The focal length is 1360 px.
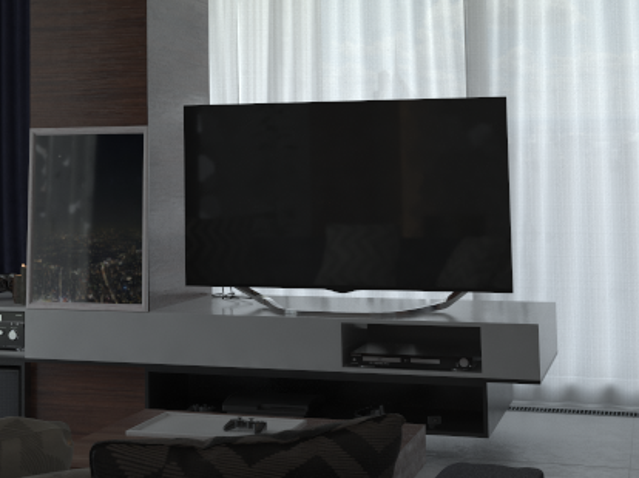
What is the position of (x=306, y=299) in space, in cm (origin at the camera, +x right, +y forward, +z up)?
(-6, 574, -25)

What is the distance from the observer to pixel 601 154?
20.7ft

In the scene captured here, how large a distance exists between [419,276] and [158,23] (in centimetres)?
139

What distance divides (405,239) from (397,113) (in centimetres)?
46

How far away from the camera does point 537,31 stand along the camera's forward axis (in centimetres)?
633

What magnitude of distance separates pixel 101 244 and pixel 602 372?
7.86 ft

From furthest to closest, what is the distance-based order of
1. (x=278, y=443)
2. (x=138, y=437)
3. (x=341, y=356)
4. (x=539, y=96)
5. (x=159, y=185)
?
(x=539, y=96) > (x=159, y=185) > (x=341, y=356) > (x=138, y=437) > (x=278, y=443)

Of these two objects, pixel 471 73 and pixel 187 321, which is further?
pixel 471 73

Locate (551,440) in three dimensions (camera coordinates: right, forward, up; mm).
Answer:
(868, 5531, -749)

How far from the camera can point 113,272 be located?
5.22 meters

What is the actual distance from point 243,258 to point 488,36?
1836mm

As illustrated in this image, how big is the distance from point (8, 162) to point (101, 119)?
5.81 ft

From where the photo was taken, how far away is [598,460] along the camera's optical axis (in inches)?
203

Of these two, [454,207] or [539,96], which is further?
[539,96]

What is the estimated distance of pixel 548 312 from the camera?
532 cm

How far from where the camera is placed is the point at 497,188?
5062 mm

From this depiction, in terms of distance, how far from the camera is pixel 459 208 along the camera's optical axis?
16.7 ft

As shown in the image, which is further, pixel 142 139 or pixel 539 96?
pixel 539 96

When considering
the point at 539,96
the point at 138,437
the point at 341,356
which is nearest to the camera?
the point at 138,437

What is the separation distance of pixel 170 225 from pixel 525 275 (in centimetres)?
176

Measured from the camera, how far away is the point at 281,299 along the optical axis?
18.8 ft

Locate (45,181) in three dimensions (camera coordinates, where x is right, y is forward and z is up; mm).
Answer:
(-1067, 5284, 217)

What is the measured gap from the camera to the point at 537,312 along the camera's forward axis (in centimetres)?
527
